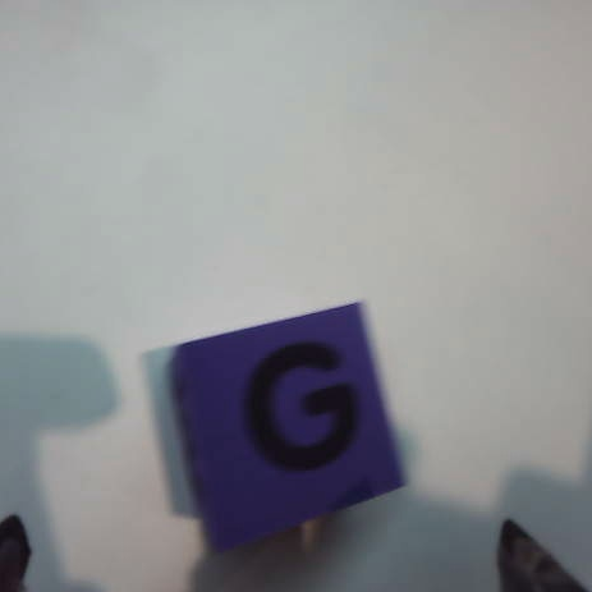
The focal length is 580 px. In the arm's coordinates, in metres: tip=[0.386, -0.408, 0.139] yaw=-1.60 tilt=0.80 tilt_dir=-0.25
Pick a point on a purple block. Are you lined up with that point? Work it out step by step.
Purple block: at (289, 441)
Spot straight below the gripper: (232, 518)
Offset right in the image ≈ 0.012 m
Offset up in the image ≈ 0.017 m
Image right, in the arm's axes = (cos(yaw), sin(yaw)) = (cos(-1.60), sin(-1.60)) = (-0.029, -1.000)
Image up, in the arm's axes = (-sin(yaw), cos(yaw)) = (1.000, -0.029)
Move = offset right × image right + offset up × image up = 0.012 × (-0.029, -1.000) + 0.017 × (1.000, -0.029) = (0.017, -0.012) m
New position = tip + move = (0.386, -0.408) + (0.017, -0.012) = (0.403, -0.420) m
Distance to move = √(0.017² + (-0.012)²) = 0.021 m
Lined up (within 0.02 m)? 0.021 ≥ 0.02, so no
